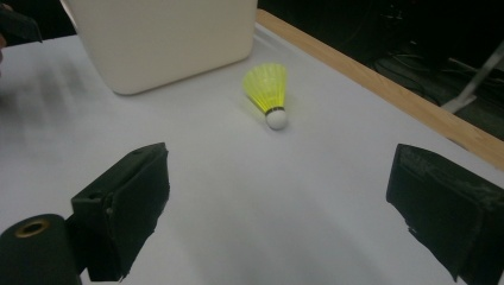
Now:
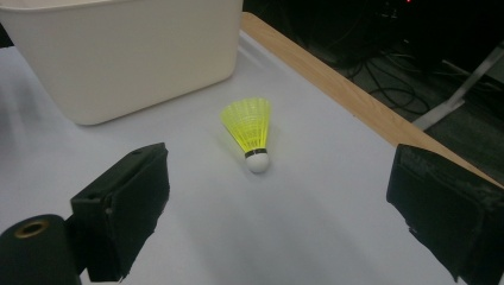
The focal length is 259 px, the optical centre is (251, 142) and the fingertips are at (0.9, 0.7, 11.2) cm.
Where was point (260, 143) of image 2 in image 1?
[279, 102]
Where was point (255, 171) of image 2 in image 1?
[274, 127]
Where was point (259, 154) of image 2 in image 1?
[278, 112]
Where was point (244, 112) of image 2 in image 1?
[263, 75]
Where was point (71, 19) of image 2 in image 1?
out of view
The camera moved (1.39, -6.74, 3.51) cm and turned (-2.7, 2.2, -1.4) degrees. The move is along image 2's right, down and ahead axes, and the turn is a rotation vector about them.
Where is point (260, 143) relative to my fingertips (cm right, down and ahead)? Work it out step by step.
In image 1: (279, 102)
Lens distortion: small
Corrected for the turn = (279, 102) rotated by (2.7, -2.2, 1.4) degrees = (270, 90)
Parallax in y = 90 - 143 = -53 px
Pixels from centre = 90 - 142 = -52 px
Depth = (focal length * move down - pixels from centre * move ahead) / parallax = (259 * (-6.74) - (-52) * 3.51) / (-53) = (-1745.66 - (-182.52)) / (-53) = -1563.14 / (-53) = 29.5 cm
Right of the camera = (x - centre x) * depth / focal length = (260 - 251) * 29.5 / 259 = 1.0 cm
Down from the camera = (y - centre y) * depth / focal length = (143 - 142) * 29.5 / 259 = 0.1 cm
Offset = (right, down, depth) - fingertips = (1.0, 0.1, 29.5) - (0.9, 0.7, 11.2) = (0.1, -0.6, 18.3) cm
Between the fingers? no
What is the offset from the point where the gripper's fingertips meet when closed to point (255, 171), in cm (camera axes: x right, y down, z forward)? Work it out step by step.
In image 1: (274, 127)
Lens distortion: small
Corrected for the turn = (274, 127) rotated by (2.7, -2.2, 1.4) degrees = (265, 115)
Parallax in y = 115 - 171 = -56 px
Pixels from centre = 115 - 142 = -27 px
Depth = (focal length * move down - pixels from centre * move ahead) / parallax = (259 * (-6.74) - (-27) * 3.51) / (-56) = (-1745.66 - (-94.77)) / (-56) = -1650.89 / (-56) = 29.5 cm
Right of the camera = (x - centre x) * depth / focal length = (255 - 251) * 29.5 / 259 = 0.5 cm
Down from the camera = (y - centre y) * depth / focal length = (171 - 142) * 29.5 / 259 = 3.3 cm
Offset = (right, down, depth) - fingertips = (0.5, 3.3, 29.5) - (0.9, 0.7, 11.2) = (-0.4, 2.6, 18.3) cm
Between the fingers? no
